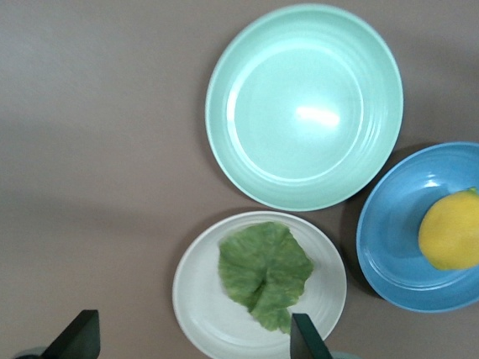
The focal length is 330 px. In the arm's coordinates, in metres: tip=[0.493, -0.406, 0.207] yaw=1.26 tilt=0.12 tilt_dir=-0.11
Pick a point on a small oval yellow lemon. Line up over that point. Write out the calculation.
Small oval yellow lemon: at (451, 226)
Where the gripper would land: (202, 221)
Offset right in the picture ≈ 0.248 m
Offset up in the picture ≈ 0.002 m
Picture right, in the arm's axes = (cos(yaw), sin(yaw)) = (cos(1.26), sin(1.26)) = (0.306, 0.952)
Picture up, in the arm's axes = (-sin(yaw), cos(yaw)) = (-0.952, 0.306)
Move = offset right · picture right + offset up · picture up = 0.248 · (0.306, 0.952) + 0.002 · (-0.952, 0.306) = (0.074, 0.237) m
Target = tip + move = (0.493, -0.406) + (0.074, 0.237) = (0.567, -0.169) m
Length of the move = √(0.074² + 0.237²) = 0.248 m
Already lined up (within 0.02 m)? 0.248 ≥ 0.02, so no
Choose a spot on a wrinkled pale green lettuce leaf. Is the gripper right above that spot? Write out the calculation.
Wrinkled pale green lettuce leaf: at (265, 266)
Where the gripper would land: (202, 221)
Offset right in the picture ≈ 0.069 m
Offset up in the picture ≈ -0.050 m
Picture right, in the arm's axes = (cos(yaw), sin(yaw)) = (cos(1.26), sin(1.26)) = (0.306, 0.952)
Picture up, in the arm's axes = (-sin(yaw), cos(yaw)) = (-0.952, 0.306)
Move = offset right · picture right + offset up · picture up = 0.069 · (0.306, 0.952) + (-0.050) · (-0.952, 0.306) = (0.069, 0.050) m
Target = tip + move = (0.493, -0.406) + (0.069, 0.050) = (0.562, -0.356) m
Length of the move = √(0.069² + 0.050²) = 0.085 m
Lined up (within 0.02 m)? 0.085 ≥ 0.02, so no
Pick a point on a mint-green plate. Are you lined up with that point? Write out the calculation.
Mint-green plate: at (306, 100)
Where the gripper would land: (202, 221)
Offset right in the picture ≈ 0.111 m
Offset up in the picture ≈ 0.129 m
Picture right, in the arm's axes = (cos(yaw), sin(yaw)) = (cos(1.26), sin(1.26)) = (0.306, 0.952)
Picture up, in the arm's axes = (-sin(yaw), cos(yaw)) = (-0.952, 0.306)
Move = offset right · picture right + offset up · picture up = 0.111 · (0.306, 0.952) + 0.129 · (-0.952, 0.306) = (-0.089, 0.145) m
Target = tip + move = (0.493, -0.406) + (-0.089, 0.145) = (0.404, -0.261) m
Length of the move = √((-0.089)² + 0.145²) = 0.170 m
Lined up (within 0.02 m)? 0.170 ≥ 0.02, so no
